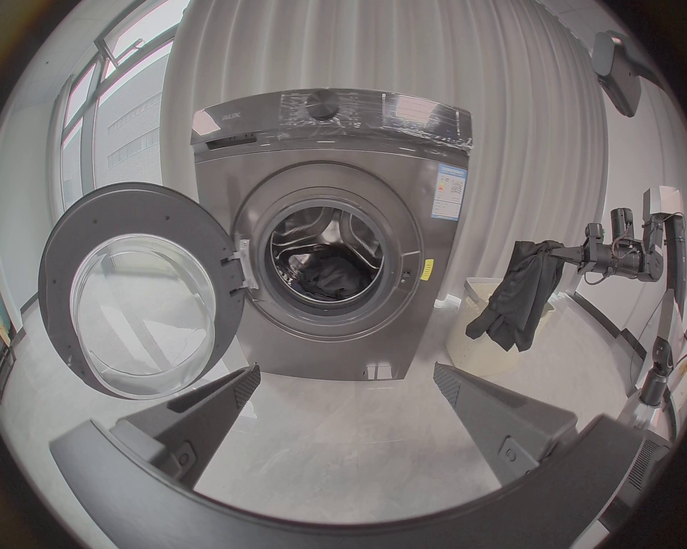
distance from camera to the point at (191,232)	11 inches
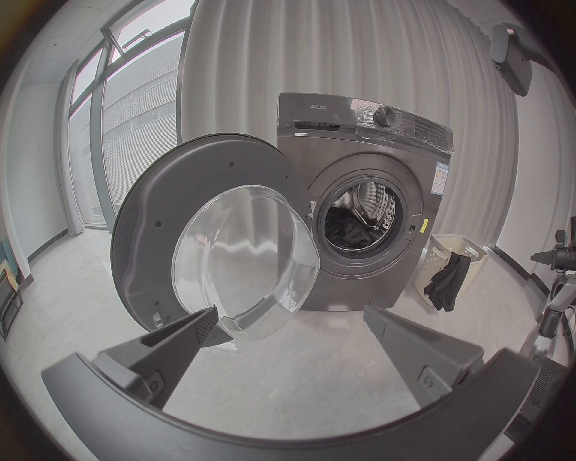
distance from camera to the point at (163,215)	6 inches
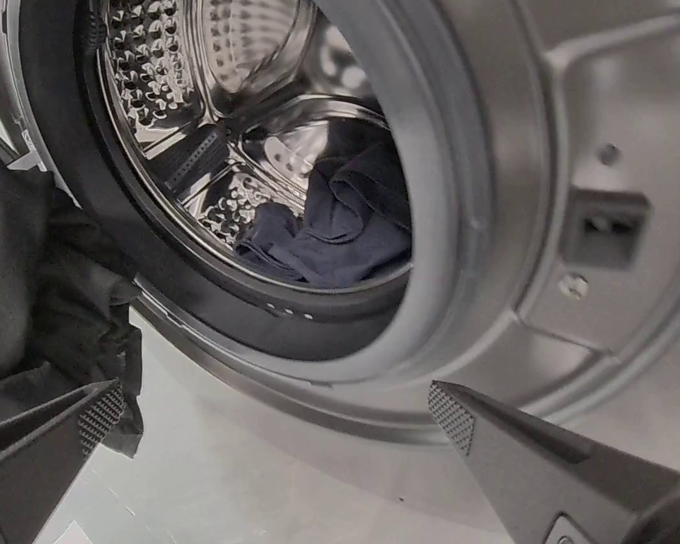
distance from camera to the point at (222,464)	19 inches
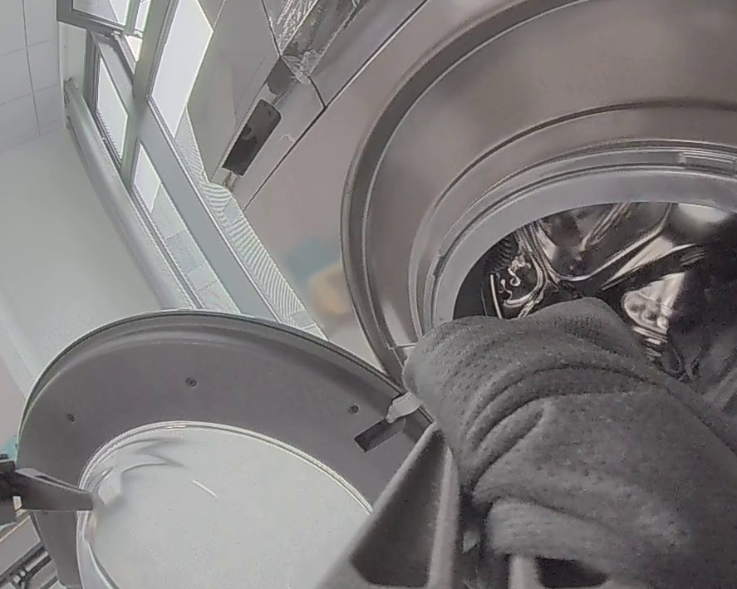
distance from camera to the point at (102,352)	14 inches
